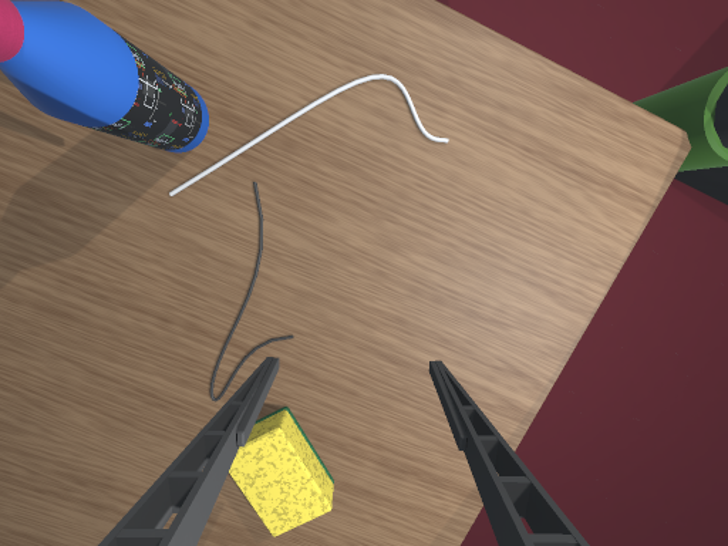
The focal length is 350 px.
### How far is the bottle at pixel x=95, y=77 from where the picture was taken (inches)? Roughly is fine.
7 inches

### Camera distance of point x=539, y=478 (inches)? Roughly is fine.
58 inches

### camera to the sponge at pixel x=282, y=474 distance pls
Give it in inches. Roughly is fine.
13 inches

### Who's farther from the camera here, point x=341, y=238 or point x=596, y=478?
point x=596, y=478

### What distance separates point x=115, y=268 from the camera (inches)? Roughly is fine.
13 inches

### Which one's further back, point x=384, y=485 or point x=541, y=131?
point x=384, y=485

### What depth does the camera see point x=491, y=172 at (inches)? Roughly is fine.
13 inches

